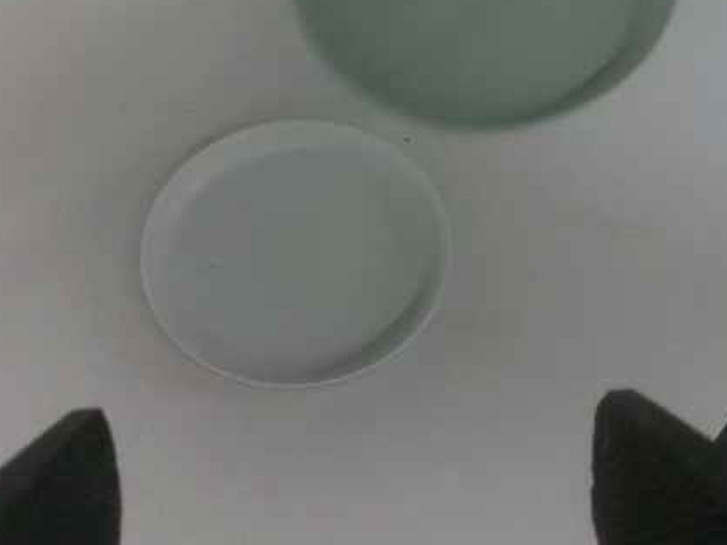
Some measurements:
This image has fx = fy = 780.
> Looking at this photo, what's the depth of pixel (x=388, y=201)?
approximately 499 mm
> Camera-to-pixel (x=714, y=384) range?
approximately 449 mm
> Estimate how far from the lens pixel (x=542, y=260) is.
approximately 492 mm
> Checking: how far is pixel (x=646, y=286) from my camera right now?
approximately 484 mm
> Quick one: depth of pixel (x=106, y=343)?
approximately 451 mm
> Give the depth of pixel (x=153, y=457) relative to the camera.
approximately 417 mm
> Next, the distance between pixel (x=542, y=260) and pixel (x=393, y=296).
approximately 101 mm
